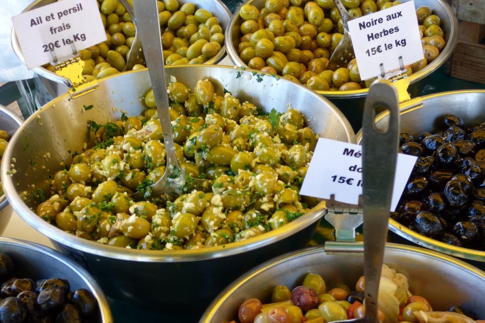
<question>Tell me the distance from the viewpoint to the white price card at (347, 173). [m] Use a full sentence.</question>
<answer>Along the camera's viewing axis, the white price card at (347, 173) is 0.616 m out.</answer>
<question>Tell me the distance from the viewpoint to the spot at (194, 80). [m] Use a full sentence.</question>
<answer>Along the camera's viewing axis, the spot at (194, 80) is 0.931 m out.</answer>
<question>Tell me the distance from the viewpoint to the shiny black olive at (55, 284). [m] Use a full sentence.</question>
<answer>Along the camera's viewing axis, the shiny black olive at (55, 284) is 0.636 m out.</answer>
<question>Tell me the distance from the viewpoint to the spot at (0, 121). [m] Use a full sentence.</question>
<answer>Along the camera's viewing axis, the spot at (0, 121) is 0.926 m out.</answer>
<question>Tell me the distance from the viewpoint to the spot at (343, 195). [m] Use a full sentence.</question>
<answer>Along the camera's viewing axis, the spot at (343, 195) is 0.625 m out.</answer>
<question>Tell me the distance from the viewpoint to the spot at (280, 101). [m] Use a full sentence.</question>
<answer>Along the camera's viewing axis, the spot at (280, 101) is 0.891 m out.</answer>
